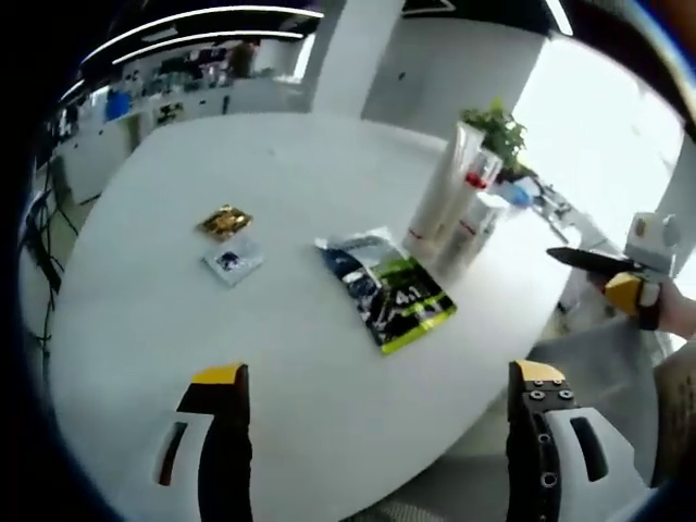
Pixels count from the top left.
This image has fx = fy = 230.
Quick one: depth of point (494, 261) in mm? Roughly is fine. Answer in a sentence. The camera sees point (494, 261) at a depth of 387mm.
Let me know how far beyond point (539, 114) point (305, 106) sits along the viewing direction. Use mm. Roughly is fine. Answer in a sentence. The difference in camera distance, point (305, 106) minus point (539, 114), is 752mm.
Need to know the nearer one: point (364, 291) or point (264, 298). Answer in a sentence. In the comparison between point (364, 291) and point (264, 298), the closer to the camera is point (264, 298).
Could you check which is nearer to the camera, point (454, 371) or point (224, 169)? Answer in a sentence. Out of point (454, 371) and point (224, 169), closest to the camera is point (454, 371).
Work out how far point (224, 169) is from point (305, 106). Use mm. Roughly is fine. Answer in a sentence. Point (224, 169) and point (305, 106) sit about 2580mm from each other.
